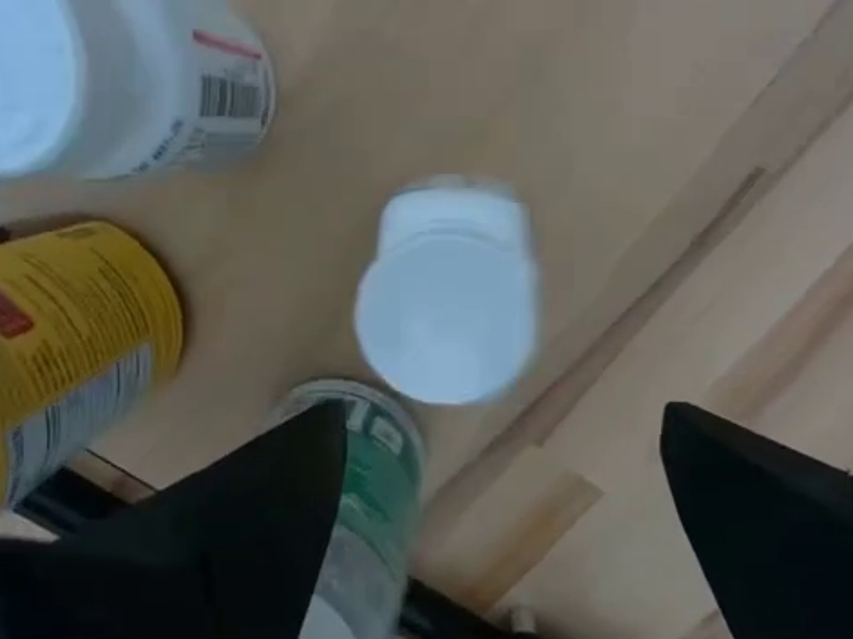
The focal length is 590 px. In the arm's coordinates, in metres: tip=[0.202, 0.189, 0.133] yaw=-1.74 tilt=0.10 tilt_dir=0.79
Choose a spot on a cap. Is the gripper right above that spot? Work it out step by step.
Cap: at (448, 292)
Where the gripper would land: (516, 385)
Offset right in the picture ≈ -0.015 m
Offset up in the picture ≈ 0.022 m
Picture right, in the arm's axes = (cos(yaw), sin(yaw)) = (cos(-1.74), sin(-1.74)) = (-0.168, -0.986)
Picture up, in the arm's axes = (-sin(yaw), cos(yaw)) = (0.986, -0.168)
Move = offset right × picture right + offset up × picture up = -0.015 × (-0.168, -0.986) + 0.022 × (0.986, -0.168) = (0.024, 0.011) m
Target = tip + move = (0.202, 0.189) + (0.024, 0.011) = (0.226, 0.200) m
Length of the move = √(0.024² + 0.011²) = 0.026 m
Lined up (within 0.02 m)? 0.026 ≥ 0.02, so no
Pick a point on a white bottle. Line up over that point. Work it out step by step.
White bottle: at (93, 89)
Where the gripper would land: (516, 385)
Offset right in the picture ≈ -0.082 m
Offset up in the picture ≈ 0.062 m
Picture right, in the arm's axes = (cos(yaw), sin(yaw)) = (cos(-1.74), sin(-1.74)) = (-0.168, -0.986)
Picture up, in the arm's axes = (-sin(yaw), cos(yaw)) = (0.986, -0.168)
Move = offset right × picture right + offset up × picture up = -0.082 × (-0.168, -0.986) + 0.062 × (0.986, -0.168) = (0.075, 0.070) m
Target = tip + move = (0.202, 0.189) + (0.075, 0.070) = (0.277, 0.259) m
Length of the move = √(0.075² + 0.070²) = 0.103 m
Lined up before the move (within 0.02 m)? 0.103 ≥ 0.02, so no
